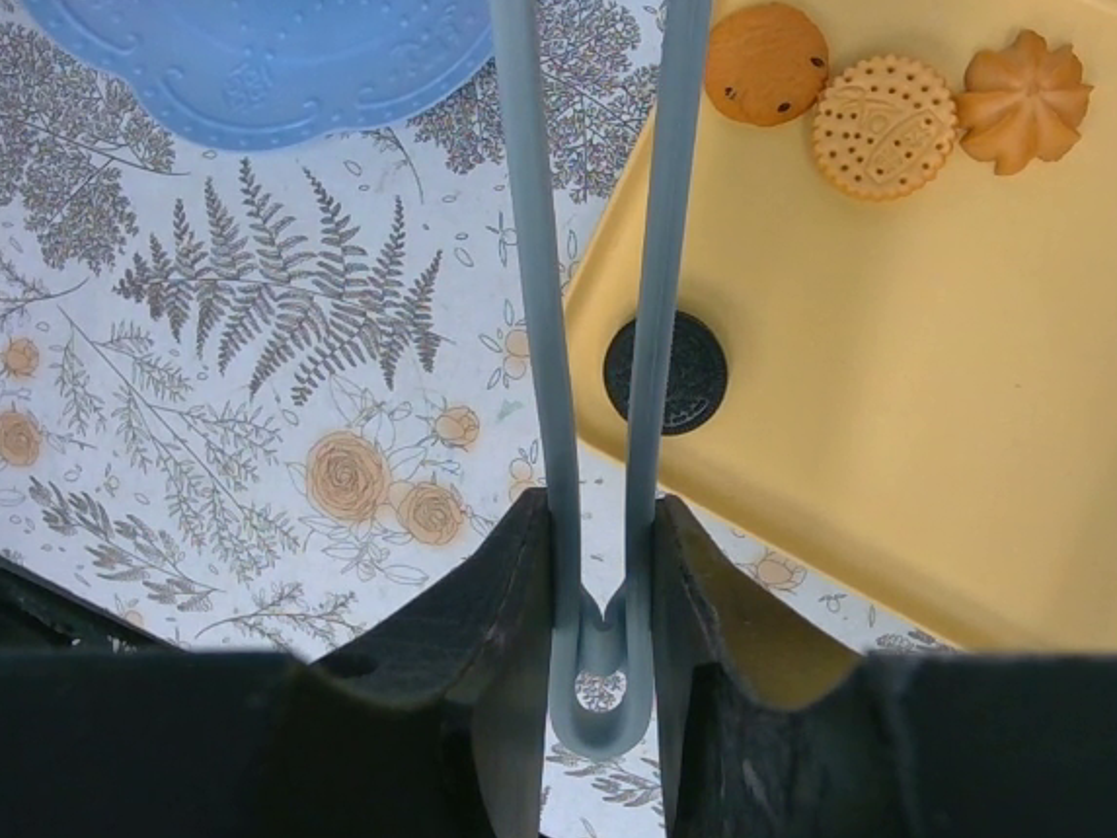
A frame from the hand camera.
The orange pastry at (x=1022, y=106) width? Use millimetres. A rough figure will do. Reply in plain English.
Something like 38 mm.
